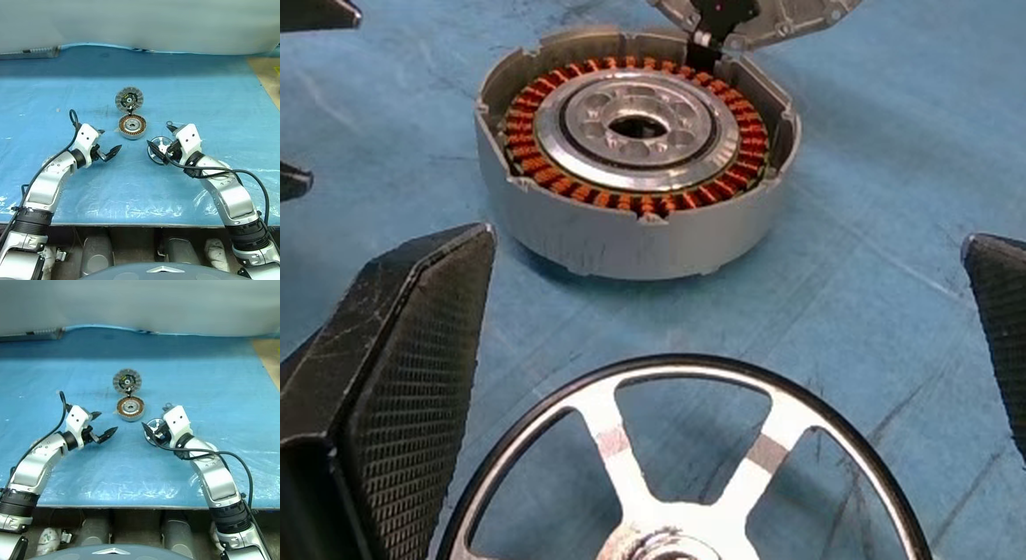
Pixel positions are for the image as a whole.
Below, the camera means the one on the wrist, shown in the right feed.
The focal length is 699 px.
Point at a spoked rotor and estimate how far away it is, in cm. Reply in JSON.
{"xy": [687, 514], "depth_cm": 11.8}
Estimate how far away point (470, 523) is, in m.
0.119
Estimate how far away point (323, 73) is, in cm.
26.2
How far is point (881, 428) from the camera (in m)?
0.166
